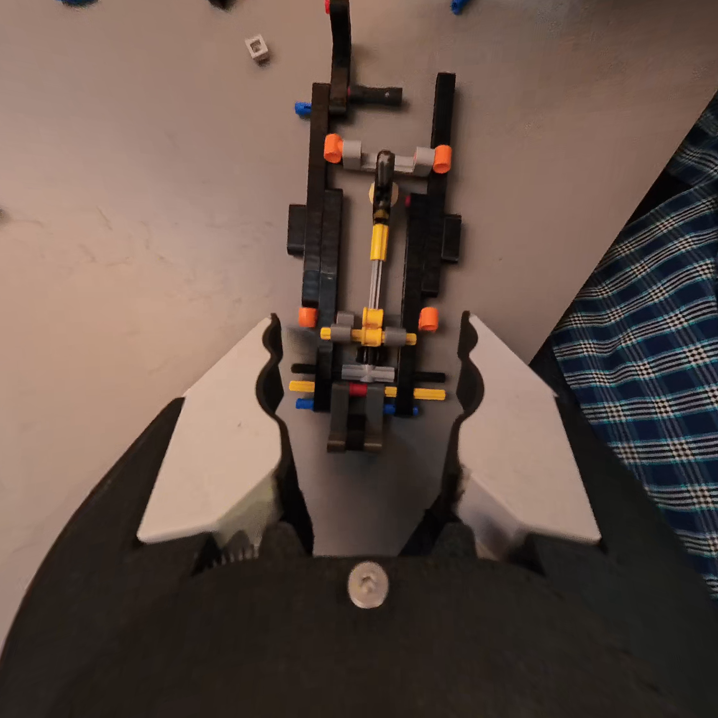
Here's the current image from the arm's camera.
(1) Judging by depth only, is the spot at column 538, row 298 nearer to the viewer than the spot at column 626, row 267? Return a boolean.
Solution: true
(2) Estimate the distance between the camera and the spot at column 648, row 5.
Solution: I'd estimate 15.7 cm.
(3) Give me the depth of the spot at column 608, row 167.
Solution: About 16.0 cm from the camera.
